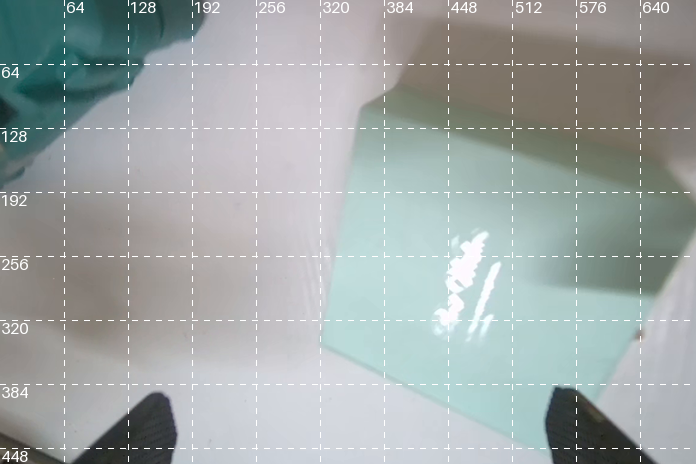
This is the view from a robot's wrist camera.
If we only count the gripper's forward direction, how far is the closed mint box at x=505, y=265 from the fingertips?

0.035 m

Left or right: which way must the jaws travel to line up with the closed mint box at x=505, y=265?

right

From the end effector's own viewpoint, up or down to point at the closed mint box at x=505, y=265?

up

